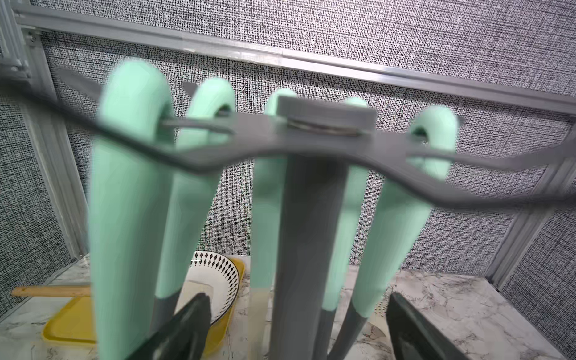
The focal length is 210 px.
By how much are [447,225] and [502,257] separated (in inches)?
8.34

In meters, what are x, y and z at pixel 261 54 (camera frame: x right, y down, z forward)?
(-0.050, -0.225, 0.402)

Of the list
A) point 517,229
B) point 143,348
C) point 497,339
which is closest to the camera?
point 143,348

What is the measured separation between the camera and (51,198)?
0.515 m

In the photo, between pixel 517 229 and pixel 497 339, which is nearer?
pixel 497 339

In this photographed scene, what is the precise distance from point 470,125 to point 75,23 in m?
0.848

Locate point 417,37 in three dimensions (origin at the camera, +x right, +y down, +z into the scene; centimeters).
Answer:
(26.0, -26.6, 41.1)

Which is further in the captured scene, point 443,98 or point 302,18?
point 443,98

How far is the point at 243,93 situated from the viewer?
476 mm

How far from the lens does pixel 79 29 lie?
0.420 meters

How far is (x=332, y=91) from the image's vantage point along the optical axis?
18.08 inches

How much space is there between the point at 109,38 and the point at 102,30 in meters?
0.015

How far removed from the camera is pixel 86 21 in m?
0.412

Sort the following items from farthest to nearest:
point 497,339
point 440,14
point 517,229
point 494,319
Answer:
1. point 517,229
2. point 494,319
3. point 497,339
4. point 440,14

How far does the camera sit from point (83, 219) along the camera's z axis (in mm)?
569

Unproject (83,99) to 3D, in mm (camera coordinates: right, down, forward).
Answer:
(-450, -166, 473)

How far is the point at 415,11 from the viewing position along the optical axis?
1.299ft

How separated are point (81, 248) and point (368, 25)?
79.9 cm

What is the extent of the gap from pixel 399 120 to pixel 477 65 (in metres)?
0.174

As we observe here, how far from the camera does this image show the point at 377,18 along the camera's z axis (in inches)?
15.81

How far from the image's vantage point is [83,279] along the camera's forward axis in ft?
1.453

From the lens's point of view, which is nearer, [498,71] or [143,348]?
[143,348]

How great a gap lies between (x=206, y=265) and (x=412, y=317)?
50.8cm
